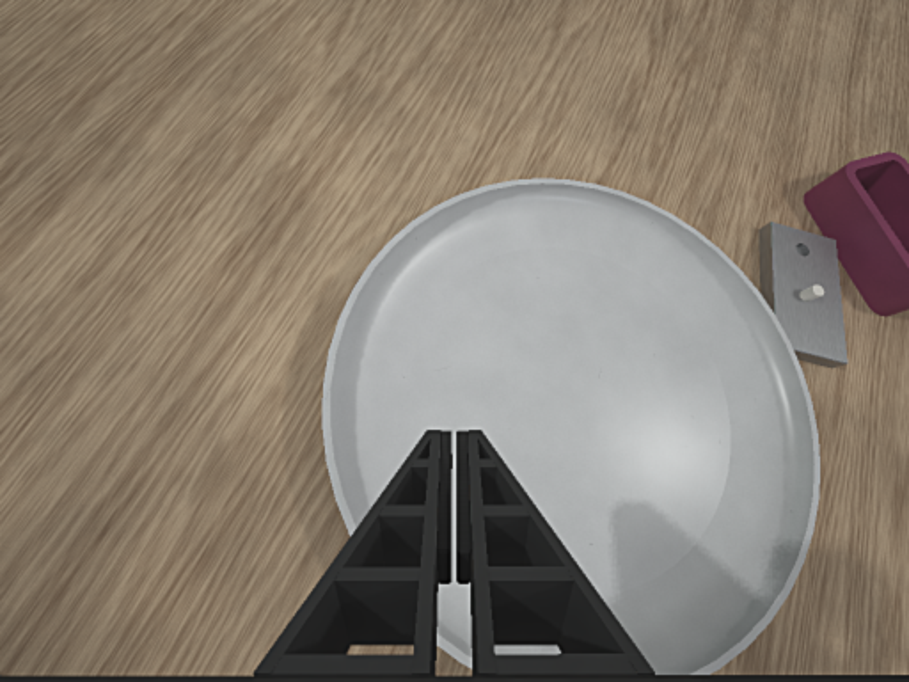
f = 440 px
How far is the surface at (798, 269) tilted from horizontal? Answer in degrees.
0°
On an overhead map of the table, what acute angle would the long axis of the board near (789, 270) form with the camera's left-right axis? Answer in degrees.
78°
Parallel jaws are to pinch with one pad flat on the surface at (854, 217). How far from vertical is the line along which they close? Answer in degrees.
90°
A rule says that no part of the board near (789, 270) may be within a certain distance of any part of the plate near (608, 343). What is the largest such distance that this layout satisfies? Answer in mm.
9 millimetres
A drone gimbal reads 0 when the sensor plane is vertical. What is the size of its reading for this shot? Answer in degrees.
70°
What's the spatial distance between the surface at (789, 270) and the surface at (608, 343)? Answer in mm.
128 millimetres
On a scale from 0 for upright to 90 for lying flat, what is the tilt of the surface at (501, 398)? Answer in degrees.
90°
